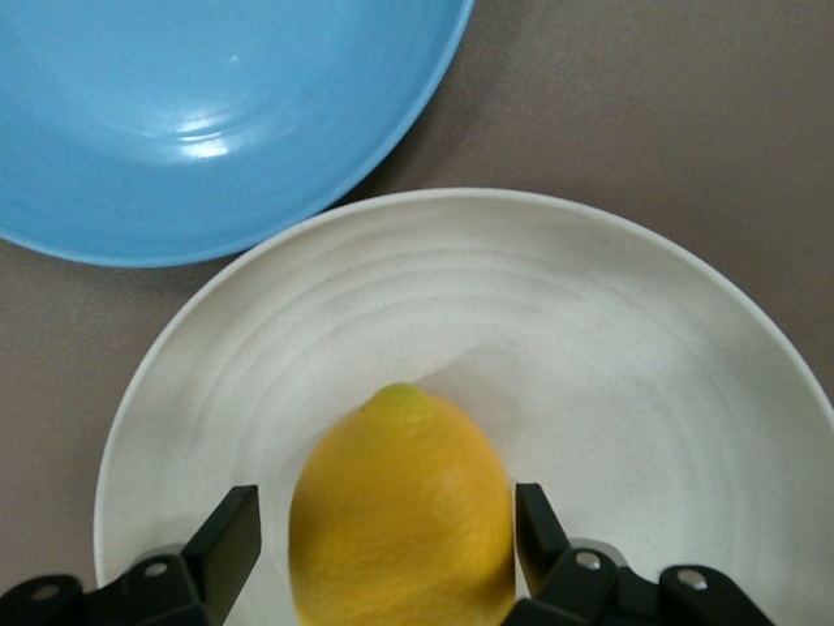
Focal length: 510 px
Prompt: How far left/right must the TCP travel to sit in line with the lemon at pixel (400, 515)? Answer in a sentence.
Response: The sideways correction needed to align the end effector with the lemon at pixel (400, 515) is 0.6 cm right.

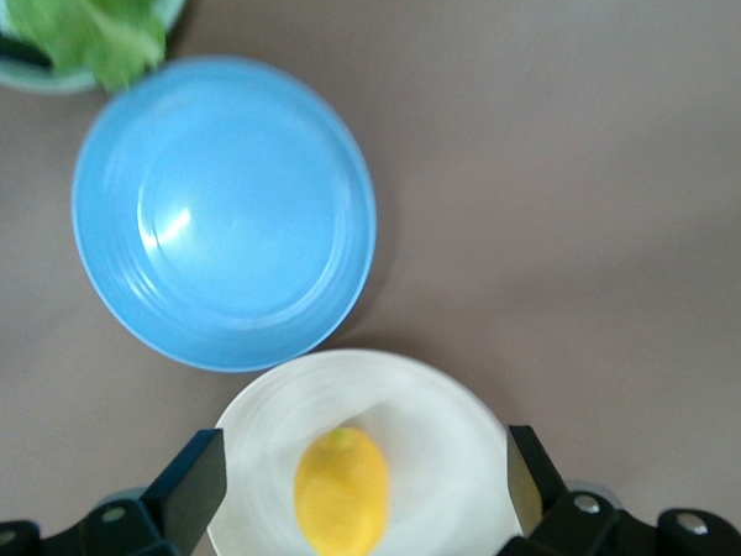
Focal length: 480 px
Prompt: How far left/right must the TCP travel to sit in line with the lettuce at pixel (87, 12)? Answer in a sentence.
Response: The sideways correction needed to align the end effector with the lettuce at pixel (87, 12) is 16.8 cm left.

